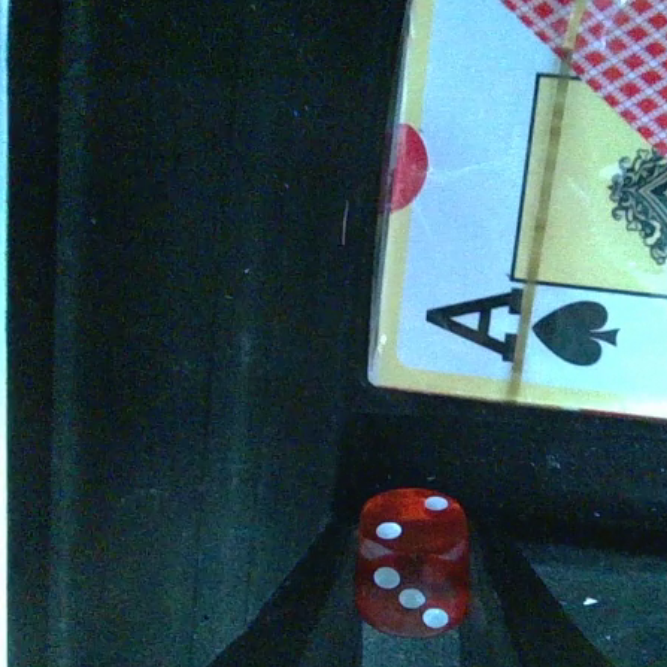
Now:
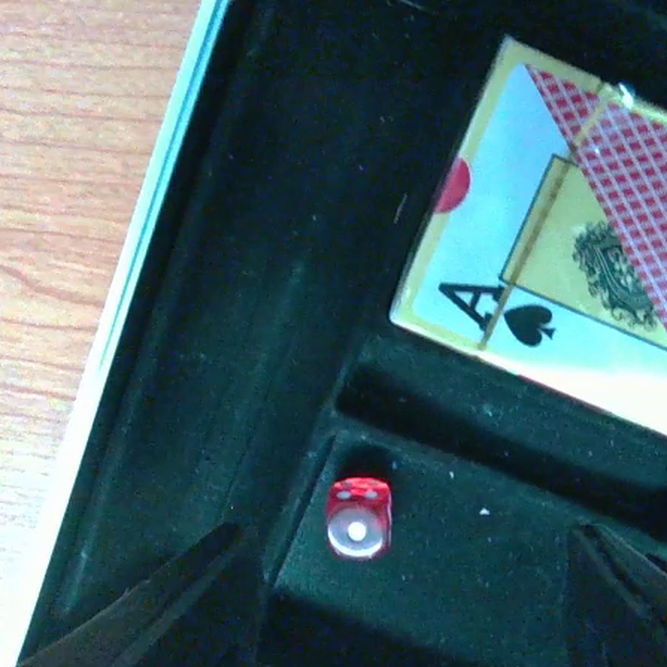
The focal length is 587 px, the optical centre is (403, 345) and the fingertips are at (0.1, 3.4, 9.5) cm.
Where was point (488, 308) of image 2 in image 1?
[507, 326]
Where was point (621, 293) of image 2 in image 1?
out of view
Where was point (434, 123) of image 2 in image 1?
[360, 81]
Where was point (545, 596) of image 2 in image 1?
out of view
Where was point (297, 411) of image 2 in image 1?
[295, 531]
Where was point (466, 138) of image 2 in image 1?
[402, 92]
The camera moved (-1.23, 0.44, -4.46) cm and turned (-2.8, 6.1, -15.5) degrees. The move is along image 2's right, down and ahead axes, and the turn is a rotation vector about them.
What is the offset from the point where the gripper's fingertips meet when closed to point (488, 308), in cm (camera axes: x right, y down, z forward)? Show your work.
In image 1: (507, 326)
Lens distortion: small
With the camera's turn undone = (507, 326) rotated by (2.8, -6.1, 15.5) degrees = (449, 318)
Disparity in x = 449 - 488 = -39 px
Pixels from centre = 449 - 403 = 46 px
Depth = (focal length * move right - pixels from centre * move ahead) / disparity = (587 * (-1.23) - 46 * (-4.46)) / (-39) = (-722.01 - (-205.16)) / (-39) = -516.85 / (-39) = 13.3 cm
Right of the camera = (x - centre x) * depth / focal length = (488 - 403) * 13.3 / 587 = 1.9 cm
Down from the camera = (y - centre y) * depth / focal length = (308 - 345) * 13.3 / 587 = -0.8 cm
From the fingertips = (right, down, depth) - fingertips = (1.9, -0.8, 13.3) - (0.1, 3.4, 9.5) = (1.8, -4.2, 3.8) cm
Between the fingers? no
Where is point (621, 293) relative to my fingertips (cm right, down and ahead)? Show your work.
In image 1: out of view, so can't triangulate
Estimated depth ~ 13.3 cm
Right of the camera = (x - centre x) * depth / focal length = (621 - 403) * 13.3 / 587 = 4.9 cm
Down from the camera = (y - centre y) * depth / focal length = (293 - 345) * 13.3 / 587 = -1.2 cm
From the fingertips = (right, down, depth) - fingertips = (4.9, -1.2, 13.3) - (0.1, 3.4, 9.5) = (4.8, -4.6, 3.8) cm
Between the fingers? no
